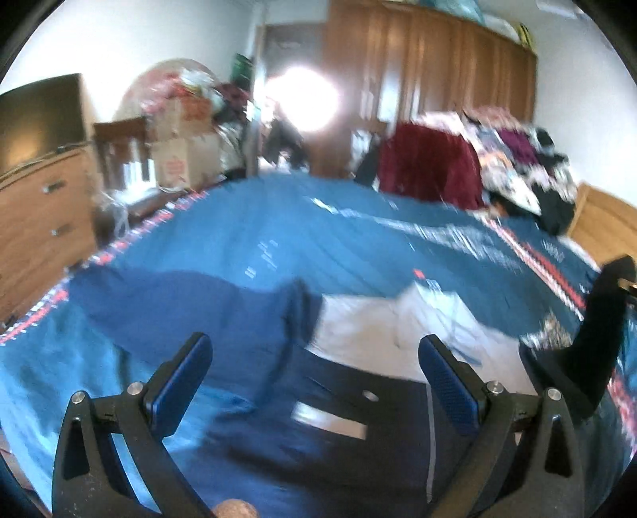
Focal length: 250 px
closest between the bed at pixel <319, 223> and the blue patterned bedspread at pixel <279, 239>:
blue patterned bedspread
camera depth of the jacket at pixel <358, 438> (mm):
223
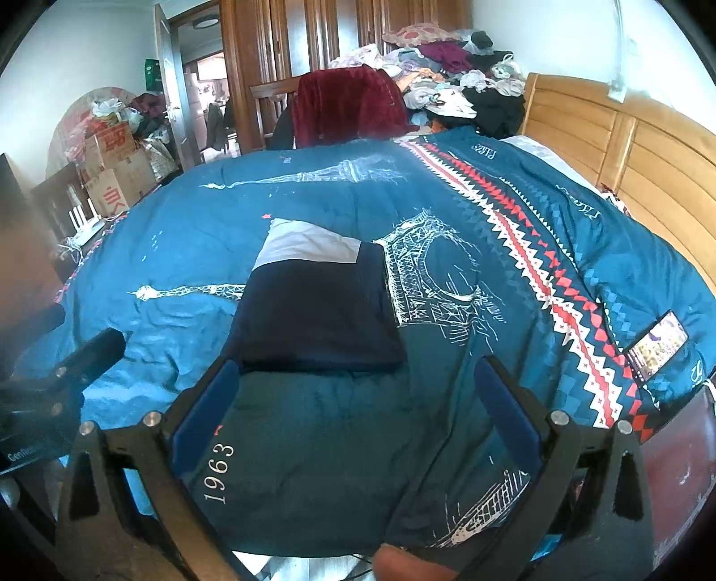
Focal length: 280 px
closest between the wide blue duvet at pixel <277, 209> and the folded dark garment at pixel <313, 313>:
folded dark garment
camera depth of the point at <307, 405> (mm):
325
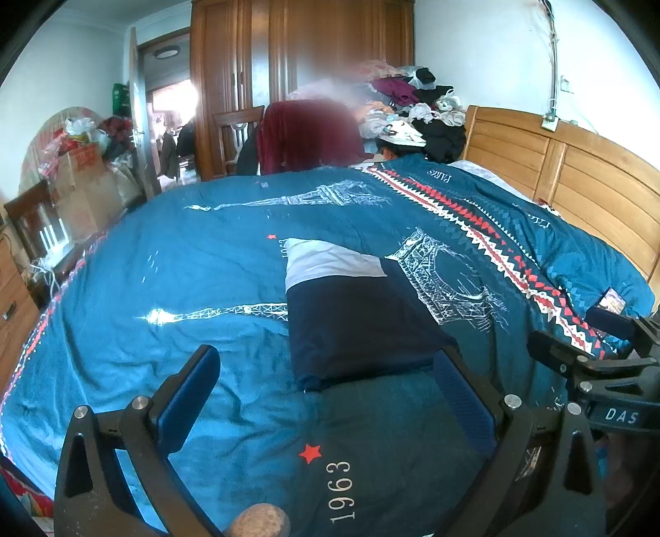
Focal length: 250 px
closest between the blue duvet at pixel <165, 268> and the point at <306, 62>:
blue duvet at pixel <165, 268>
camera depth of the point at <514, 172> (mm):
975
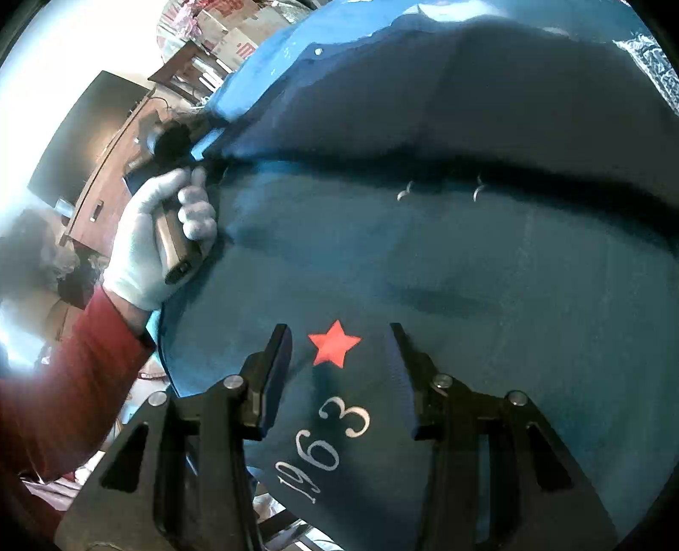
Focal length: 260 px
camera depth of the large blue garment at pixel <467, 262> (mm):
115
